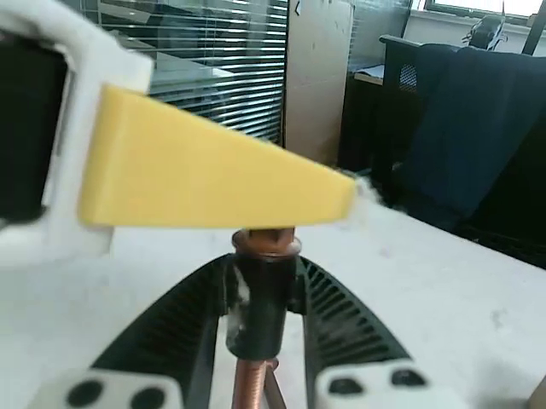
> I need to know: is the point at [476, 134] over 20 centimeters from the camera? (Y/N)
Y
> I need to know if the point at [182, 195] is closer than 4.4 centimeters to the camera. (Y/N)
N
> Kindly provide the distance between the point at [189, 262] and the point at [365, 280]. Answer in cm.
~16.2 centimeters
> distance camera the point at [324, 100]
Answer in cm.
Somewhere near 137.1 centimeters.
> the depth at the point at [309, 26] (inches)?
I'd say 44.8 inches.
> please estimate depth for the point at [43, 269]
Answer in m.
The depth is 0.310 meters.
